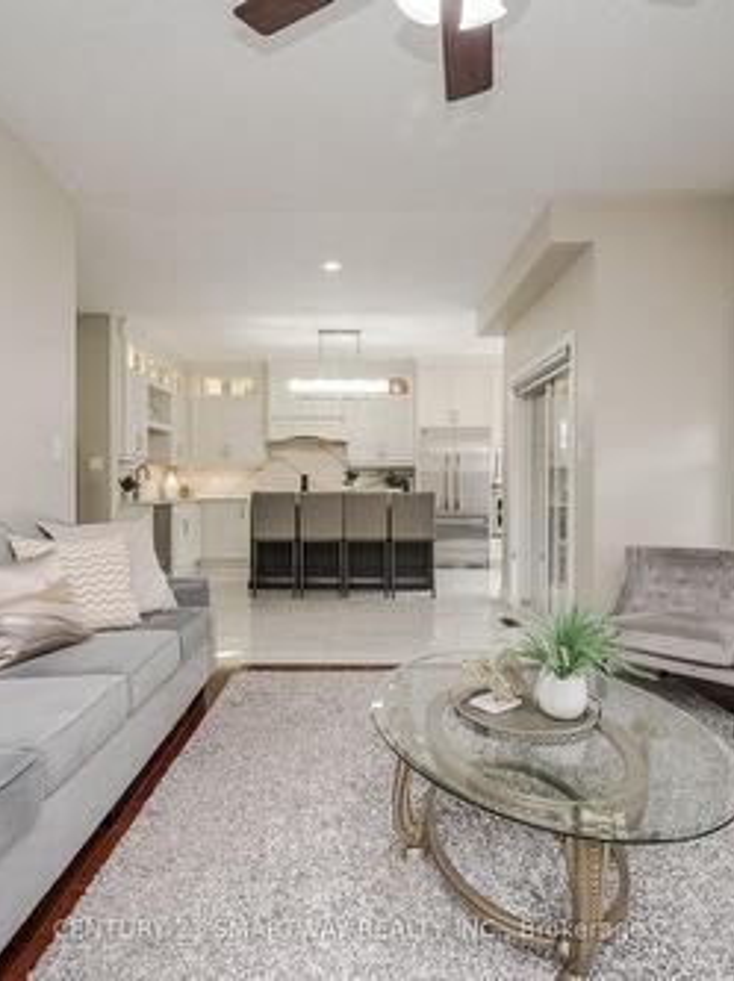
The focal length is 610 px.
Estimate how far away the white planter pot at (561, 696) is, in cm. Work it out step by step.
Edge pixels: (532, 695), (590, 695)
Physical span ≈ 15.9 cm
Apparent span = 590 - 532 = 58 px
Distance = focal length · physical span / apparent span = 610 · 15.9 / 58 = 167.2 cm
